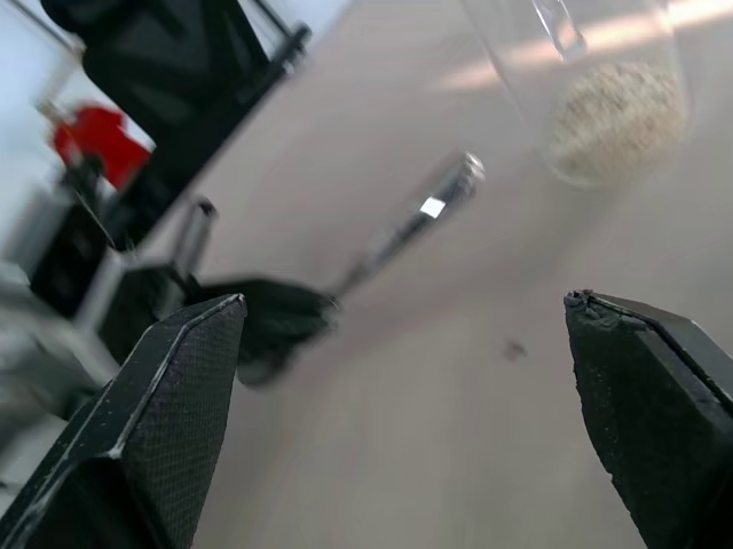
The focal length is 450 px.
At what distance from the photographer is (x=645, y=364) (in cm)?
6.9

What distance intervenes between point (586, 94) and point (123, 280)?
219 mm

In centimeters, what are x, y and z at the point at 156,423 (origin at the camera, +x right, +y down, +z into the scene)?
(-2.8, 2.0, 6.0)

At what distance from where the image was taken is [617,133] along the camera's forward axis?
18.1 centimetres

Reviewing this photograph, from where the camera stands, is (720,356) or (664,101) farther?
(664,101)

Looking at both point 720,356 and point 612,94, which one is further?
point 612,94

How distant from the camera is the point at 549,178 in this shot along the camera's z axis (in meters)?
0.213

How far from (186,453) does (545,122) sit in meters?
0.227

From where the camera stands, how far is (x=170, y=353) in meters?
0.066

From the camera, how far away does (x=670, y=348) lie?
6.7 centimetres

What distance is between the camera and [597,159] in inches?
7.49

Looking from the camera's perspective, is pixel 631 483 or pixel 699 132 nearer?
pixel 631 483

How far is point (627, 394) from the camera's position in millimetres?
73

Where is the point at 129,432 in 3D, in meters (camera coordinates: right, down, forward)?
(-0.029, 0.020, 0.055)

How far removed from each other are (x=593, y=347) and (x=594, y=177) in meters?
0.137

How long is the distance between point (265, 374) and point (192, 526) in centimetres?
17.1

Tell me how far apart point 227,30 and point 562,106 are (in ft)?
3.180

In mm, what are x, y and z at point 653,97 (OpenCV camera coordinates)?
(120, -72, 181)

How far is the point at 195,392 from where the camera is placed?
2.83 inches

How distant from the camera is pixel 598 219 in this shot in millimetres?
185

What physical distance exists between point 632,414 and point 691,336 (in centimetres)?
1.5
